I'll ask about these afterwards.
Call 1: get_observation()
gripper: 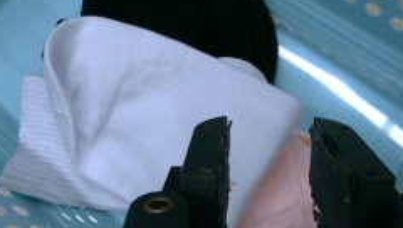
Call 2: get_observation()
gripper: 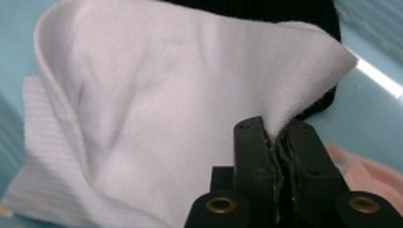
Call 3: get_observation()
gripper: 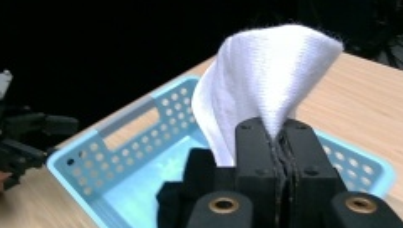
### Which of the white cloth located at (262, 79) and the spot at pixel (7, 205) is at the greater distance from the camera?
spot at pixel (7, 205)

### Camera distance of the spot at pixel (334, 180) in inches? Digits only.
2.9

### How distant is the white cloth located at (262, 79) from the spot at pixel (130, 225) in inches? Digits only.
13.5

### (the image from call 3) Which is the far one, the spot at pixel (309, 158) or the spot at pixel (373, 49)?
spot at pixel (373, 49)

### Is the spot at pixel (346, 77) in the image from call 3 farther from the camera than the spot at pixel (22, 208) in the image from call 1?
Yep.

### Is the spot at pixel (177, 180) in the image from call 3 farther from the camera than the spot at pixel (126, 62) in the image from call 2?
Yep.

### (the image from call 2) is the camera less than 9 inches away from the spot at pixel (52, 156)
Yep.

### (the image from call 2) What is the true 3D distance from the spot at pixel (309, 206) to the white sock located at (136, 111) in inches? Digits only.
4.1

